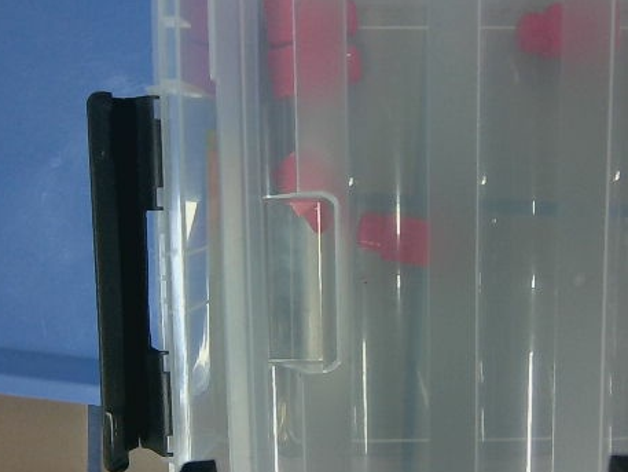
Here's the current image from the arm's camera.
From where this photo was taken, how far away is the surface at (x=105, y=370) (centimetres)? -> 30.3 centimetres
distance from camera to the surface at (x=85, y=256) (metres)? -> 0.478 metres
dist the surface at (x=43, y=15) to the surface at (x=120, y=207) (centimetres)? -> 23.7 centimetres
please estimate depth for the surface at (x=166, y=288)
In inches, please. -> 12.4 inches
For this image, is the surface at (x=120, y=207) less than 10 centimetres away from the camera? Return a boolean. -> false
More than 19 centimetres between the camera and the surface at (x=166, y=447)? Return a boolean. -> true
